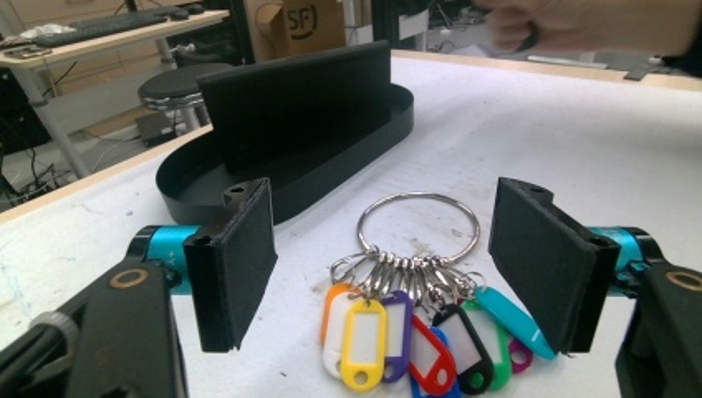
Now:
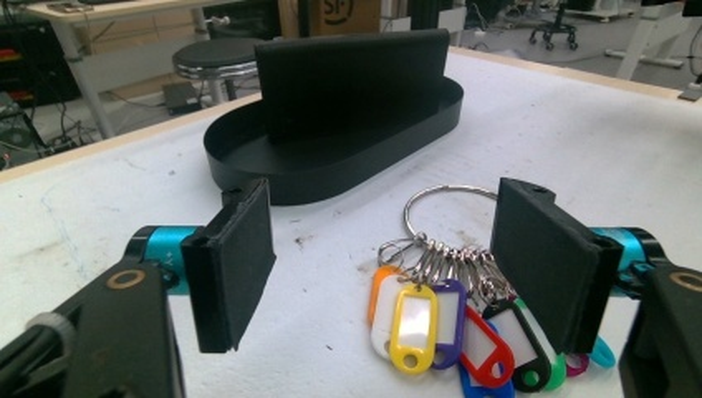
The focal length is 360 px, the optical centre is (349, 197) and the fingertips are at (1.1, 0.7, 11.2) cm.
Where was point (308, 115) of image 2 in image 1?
[262, 139]
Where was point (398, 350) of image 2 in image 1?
[349, 369]
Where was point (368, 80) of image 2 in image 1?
[316, 98]
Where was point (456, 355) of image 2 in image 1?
[404, 367]
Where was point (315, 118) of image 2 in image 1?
[269, 142]
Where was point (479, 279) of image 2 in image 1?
[426, 287]
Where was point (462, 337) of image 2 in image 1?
[410, 347]
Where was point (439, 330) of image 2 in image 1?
[388, 344]
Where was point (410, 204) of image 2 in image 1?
[364, 217]
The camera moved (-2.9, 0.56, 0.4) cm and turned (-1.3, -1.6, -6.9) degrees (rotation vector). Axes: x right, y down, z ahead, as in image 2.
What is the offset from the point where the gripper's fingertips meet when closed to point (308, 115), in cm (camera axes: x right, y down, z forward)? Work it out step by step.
Match in image 1: (262, 139)
Lens distortion: small
Corrected for the turn = (262, 139) rotated by (1.3, 1.6, 6.9) degrees = (280, 122)
Disparity in x = 280 - 308 = -28 px
Pixels from centre = 280 - 349 = -69 px
Depth = (focal length * move right - pixels from centre * move ahead) / disparity = (360 * (-2.9) - (-69) * 0.4) / (-28) = (-1044 - (-27.6)) / (-28) = -1016.4 / (-28) = 36.3 cm
Right of the camera = (x - centre x) * depth / focal length = (308 - 349) * 36.3 / 360 = -4.1 cm
Down from the camera = (y - centre y) * depth / focal length = (115 - 197) * 36.3 / 360 = -8.3 cm
From the fingertips = (right, down, depth) - fingertips = (-4.1, -8.3, 36.3) - (1.1, 0.7, 11.2) = (-5.2, -9.0, 25.1) cm
Between the fingers? no
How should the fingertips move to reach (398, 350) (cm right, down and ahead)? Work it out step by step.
Match in image 1: (349, 369)
Lens distortion: small
Corrected for the turn = (349, 369) rotated by (1.3, 1.6, 6.9) degrees = (339, 358)
Disparity in x = 339 - 398 = -59 px
Pixels from centre = 339 - 349 = -10 px
Depth = (focal length * move right - pixels from centre * move ahead) / disparity = (360 * (-2.9) - (-10) * 0.4) / (-59) = (-1044 - (-4)) / (-59) = -1040 / (-59) = 17.6 cm
Right of the camera = (x - centre x) * depth / focal length = (398 - 349) * 17.6 / 360 = 2.4 cm
Down from the camera = (y - centre y) * depth / focal length = (350 - 197) * 17.6 / 360 = 7.5 cm
From the fingertips = (right, down, depth) - fingertips = (2.4, 7.5, 17.6) - (1.1, 0.7, 11.2) = (1.3, 6.8, 6.4) cm
Between the fingers? no
